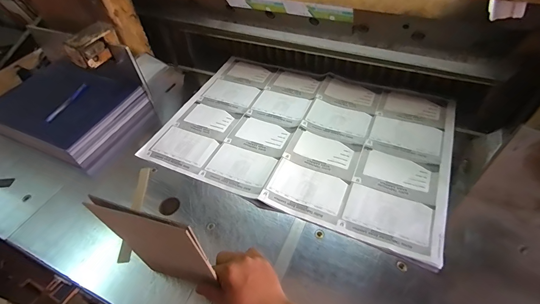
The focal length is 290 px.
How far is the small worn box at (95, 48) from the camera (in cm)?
71.0
